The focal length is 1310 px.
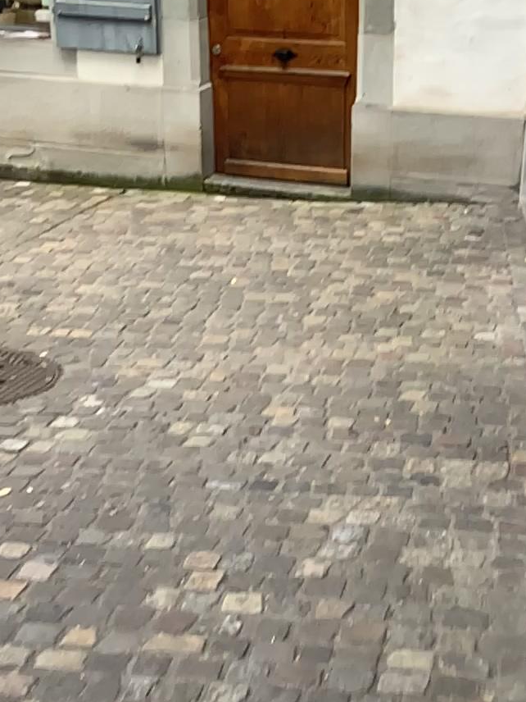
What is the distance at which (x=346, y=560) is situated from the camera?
314cm

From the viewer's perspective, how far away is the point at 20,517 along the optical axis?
3458mm

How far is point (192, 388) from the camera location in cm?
439

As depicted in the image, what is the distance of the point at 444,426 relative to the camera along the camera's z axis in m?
3.97

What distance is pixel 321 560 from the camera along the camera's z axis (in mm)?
3149
